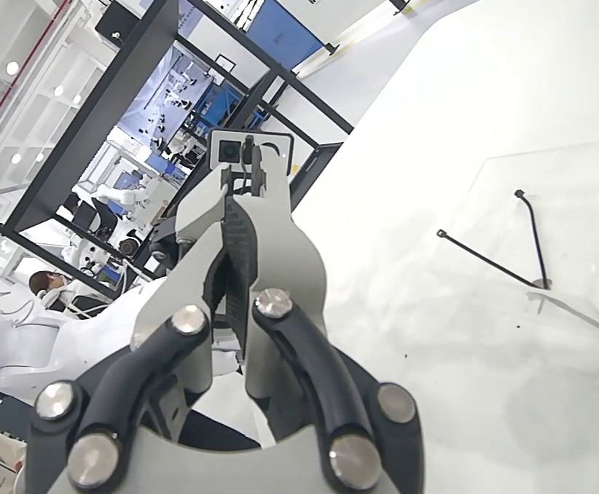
Order the surface at x=510, y=179 and the surface at x=4, y=82 by distance to the camera: which is closest?
the surface at x=510, y=179
Order the surface at x=382, y=470 and the surface at x=425, y=264 by distance to the camera: which is closest?
the surface at x=382, y=470
Order the surface at x=208, y=463 and the surface at x=337, y=207 by distance to the camera: which is closest?
the surface at x=208, y=463
What distance separates the surface at x=412, y=159 from the camera?
40.8 centimetres
So how far is the surface at x=382, y=470 from the surface at x=337, y=207?
43.3 centimetres
Distance from the surface at x=4, y=82 to the surface at x=510, y=179?
396.4 centimetres
